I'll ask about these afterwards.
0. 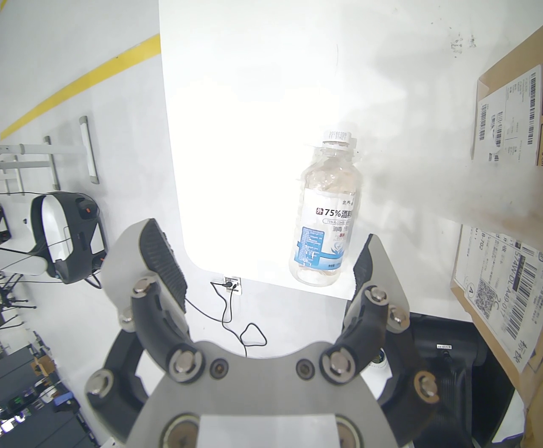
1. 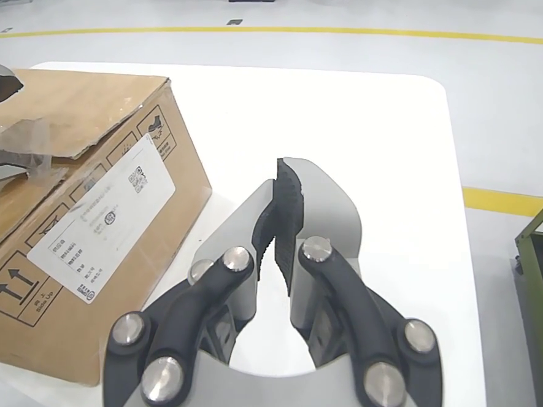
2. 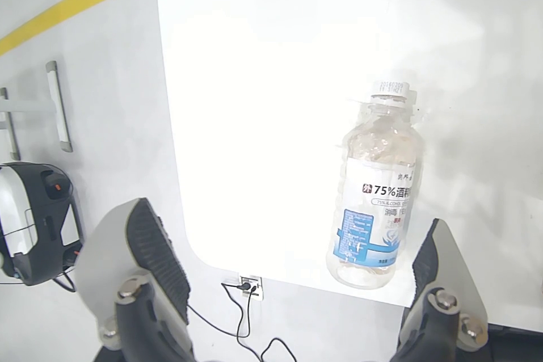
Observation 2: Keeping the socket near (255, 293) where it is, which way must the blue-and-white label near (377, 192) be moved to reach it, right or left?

Left

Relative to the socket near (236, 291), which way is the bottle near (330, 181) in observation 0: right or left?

Right

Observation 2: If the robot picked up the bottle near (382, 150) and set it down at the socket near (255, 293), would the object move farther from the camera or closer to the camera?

Farther

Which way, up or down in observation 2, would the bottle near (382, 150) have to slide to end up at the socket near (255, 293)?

Down

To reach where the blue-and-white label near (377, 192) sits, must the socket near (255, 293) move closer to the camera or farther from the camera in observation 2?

Closer

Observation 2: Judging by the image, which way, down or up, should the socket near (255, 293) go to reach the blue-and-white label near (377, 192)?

Up

